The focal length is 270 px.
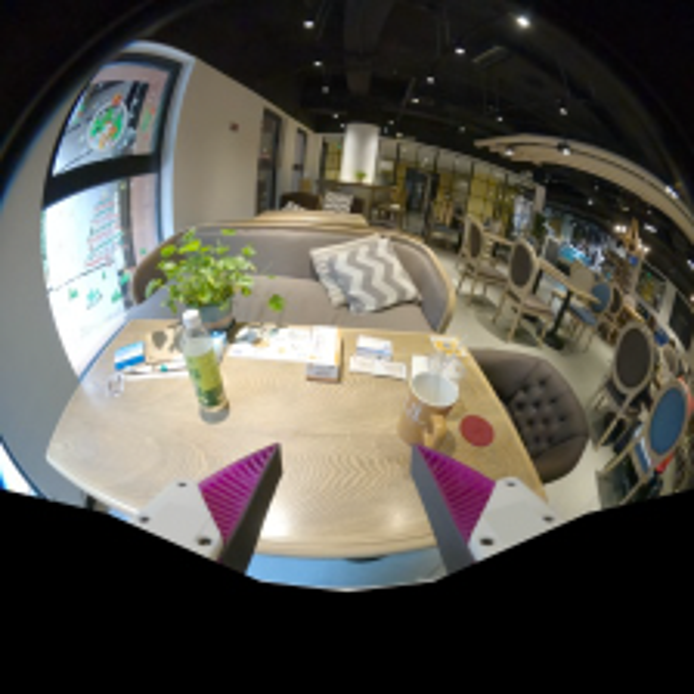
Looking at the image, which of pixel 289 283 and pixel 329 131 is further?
pixel 329 131

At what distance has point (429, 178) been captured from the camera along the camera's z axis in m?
5.157

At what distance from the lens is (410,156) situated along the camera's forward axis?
4.927 m

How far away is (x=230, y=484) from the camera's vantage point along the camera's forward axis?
97 millimetres

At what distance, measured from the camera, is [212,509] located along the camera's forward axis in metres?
0.077

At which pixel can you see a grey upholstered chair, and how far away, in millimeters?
(546, 404), 822 millimeters

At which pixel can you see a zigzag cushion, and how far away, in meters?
(364,271), 1.397 meters

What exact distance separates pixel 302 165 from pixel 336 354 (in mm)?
5904

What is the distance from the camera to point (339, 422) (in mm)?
531

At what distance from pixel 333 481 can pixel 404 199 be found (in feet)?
20.972

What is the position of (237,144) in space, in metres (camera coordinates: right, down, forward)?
(-1.199, -2.163, 2.092)

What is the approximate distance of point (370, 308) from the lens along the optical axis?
4.557 ft

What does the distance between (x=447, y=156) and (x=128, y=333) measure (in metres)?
6.718

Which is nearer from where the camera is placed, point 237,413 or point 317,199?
point 237,413

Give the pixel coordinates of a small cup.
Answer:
(438, 382)

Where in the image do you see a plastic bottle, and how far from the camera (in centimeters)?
(206, 379), 44.9 centimeters

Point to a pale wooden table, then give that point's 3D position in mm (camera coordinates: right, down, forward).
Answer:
(326, 450), at (-40, 193, 471)

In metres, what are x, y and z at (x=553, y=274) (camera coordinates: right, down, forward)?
(2.279, -0.795, 2.285)

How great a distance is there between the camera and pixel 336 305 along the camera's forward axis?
1414 mm

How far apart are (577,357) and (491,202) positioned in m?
4.716

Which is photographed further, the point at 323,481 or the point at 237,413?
the point at 237,413

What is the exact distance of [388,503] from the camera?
392 millimetres
